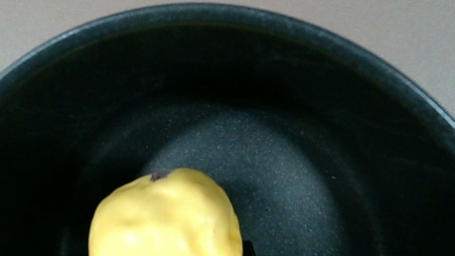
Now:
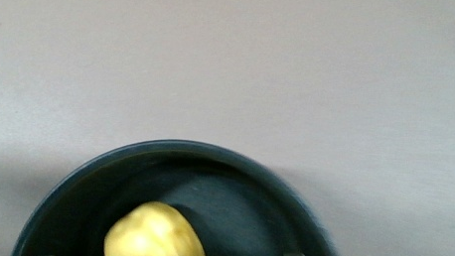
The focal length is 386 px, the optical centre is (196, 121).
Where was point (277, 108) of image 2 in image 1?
[347, 12]
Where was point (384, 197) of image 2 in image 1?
out of view
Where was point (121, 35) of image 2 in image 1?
out of view
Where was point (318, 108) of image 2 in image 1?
[410, 11]
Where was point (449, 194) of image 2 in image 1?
out of view
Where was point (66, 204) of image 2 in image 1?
[10, 132]
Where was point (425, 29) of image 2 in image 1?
out of view
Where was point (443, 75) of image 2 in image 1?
out of view
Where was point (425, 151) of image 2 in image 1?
out of view
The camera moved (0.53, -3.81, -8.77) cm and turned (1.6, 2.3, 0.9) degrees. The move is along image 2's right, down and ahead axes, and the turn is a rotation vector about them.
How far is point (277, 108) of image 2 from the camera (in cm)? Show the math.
In image 1: (347, 12)
Lens distortion: small
Without the rotation = (347, 12) rotated by (-1.6, -2.3, -0.9) degrees = (327, 23)
Disparity in y = 23 - 108 = -85 px
Pixels from centre = 23 - 121 = -98 px
Depth = (focal length * move down - pixels from centre * move ahead) / disparity = (386 * (-3.81) - (-98) * (-8.77)) / (-85) = (-1470.66 - 859.46) / (-85) = -2330.12 / (-85) = 27.4 cm
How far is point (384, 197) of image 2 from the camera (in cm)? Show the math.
In image 1: out of view, so can't triangulate
Depth by eye ≈ 25.3 cm
